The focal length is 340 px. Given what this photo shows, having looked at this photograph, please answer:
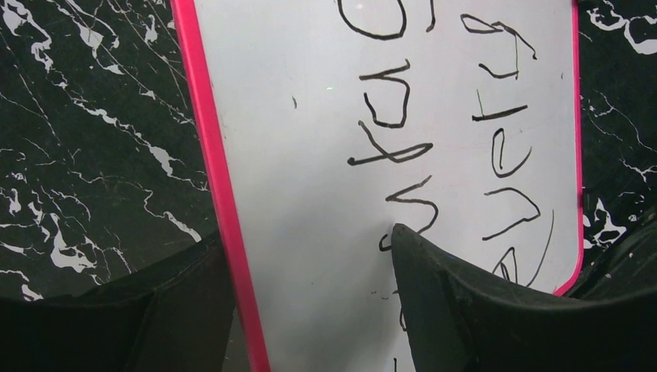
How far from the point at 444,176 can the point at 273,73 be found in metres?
0.100

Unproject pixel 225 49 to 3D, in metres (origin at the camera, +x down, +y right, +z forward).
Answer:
(-0.044, -0.030, 0.104)

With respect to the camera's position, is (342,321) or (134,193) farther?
(134,193)

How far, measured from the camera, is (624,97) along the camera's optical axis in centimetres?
27.6

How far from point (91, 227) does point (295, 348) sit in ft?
0.836

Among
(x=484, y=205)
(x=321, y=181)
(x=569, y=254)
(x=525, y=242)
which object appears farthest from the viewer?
(x=569, y=254)

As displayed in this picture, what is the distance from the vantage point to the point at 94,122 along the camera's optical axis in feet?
0.908

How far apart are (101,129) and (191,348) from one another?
0.258 m

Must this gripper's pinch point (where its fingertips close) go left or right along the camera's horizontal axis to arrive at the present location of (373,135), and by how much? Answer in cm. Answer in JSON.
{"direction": "right", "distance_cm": 2.4}

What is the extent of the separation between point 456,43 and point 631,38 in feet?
0.707

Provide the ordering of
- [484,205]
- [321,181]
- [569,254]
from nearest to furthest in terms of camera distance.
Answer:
[321,181] < [484,205] < [569,254]

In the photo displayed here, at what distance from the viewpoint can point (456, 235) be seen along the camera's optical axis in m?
0.176

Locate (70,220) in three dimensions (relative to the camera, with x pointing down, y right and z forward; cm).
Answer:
(2.7, -22.1, 28.9)

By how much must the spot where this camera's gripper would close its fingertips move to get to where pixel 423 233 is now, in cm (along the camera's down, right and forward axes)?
(0.4, 5.1, 1.2)

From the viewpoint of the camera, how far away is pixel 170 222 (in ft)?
0.953

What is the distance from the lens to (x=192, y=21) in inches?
3.87

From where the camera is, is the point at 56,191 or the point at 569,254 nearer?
the point at 569,254

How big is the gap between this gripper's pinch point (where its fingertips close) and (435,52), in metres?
0.100

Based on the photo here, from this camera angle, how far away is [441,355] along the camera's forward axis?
88 mm

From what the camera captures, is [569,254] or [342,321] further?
[569,254]

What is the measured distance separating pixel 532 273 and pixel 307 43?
0.212m

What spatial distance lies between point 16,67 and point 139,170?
0.413ft

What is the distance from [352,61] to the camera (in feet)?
0.436

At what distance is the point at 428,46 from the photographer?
0.512 feet

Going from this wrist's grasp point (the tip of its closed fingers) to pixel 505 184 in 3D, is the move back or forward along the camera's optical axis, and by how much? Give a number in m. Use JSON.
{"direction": "forward", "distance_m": 0.050}

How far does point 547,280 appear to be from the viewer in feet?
0.782

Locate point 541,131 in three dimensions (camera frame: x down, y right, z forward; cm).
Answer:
(-3.8, 14.5, 22.0)
